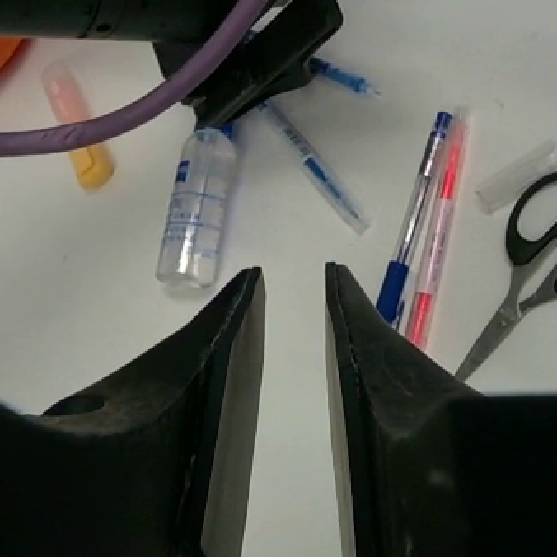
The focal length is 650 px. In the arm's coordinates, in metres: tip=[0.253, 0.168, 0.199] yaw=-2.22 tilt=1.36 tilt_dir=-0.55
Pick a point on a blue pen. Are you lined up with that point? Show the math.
Blue pen: at (391, 290)
Spot straight below the gripper: (464, 396)
Offset right in the image ≈ -0.029 m
Offset up in the image ≈ 0.051 m
Image right, in the arm's axes = (cos(yaw), sin(yaw)) = (cos(-2.22), sin(-2.22)) = (-0.605, -0.797)
Image up, in the arm's axes = (-sin(yaw), cos(yaw)) = (0.797, -0.605)
Move = offset right * image right + offset up * image up = -0.029 * (-0.605, -0.797) + 0.051 * (0.797, -0.605) = (0.058, -0.008) m
New position = tip + move = (0.253, 0.168) + (0.058, -0.008) = (0.311, 0.160) m
Length of the move = sqrt(0.058^2 + (-0.008)^2) = 0.059 m
Lined up (within 0.02 m)? 0.059 >= 0.02, so no
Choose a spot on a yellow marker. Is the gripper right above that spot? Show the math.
Yellow marker: at (91, 162)
Spot straight below the gripper: (464, 396)
Offset right in the image ≈ -0.221 m
Offset up in the image ≈ 0.160 m
Image right, in the arm's axes = (cos(yaw), sin(yaw)) = (cos(-2.22), sin(-2.22)) = (-0.605, -0.797)
Image up, in the arm's axes = (-sin(yaw), cos(yaw)) = (0.797, -0.605)
Move = offset right * image right + offset up * image up = -0.221 * (-0.605, -0.797) + 0.160 * (0.797, -0.605) = (0.261, 0.079) m
New position = tip + move = (0.253, 0.168) + (0.261, 0.079) = (0.514, 0.247) m
Length of the move = sqrt(0.261^2 + 0.079^2) = 0.273 m
Lined up (within 0.02 m)? 0.273 >= 0.02, so no
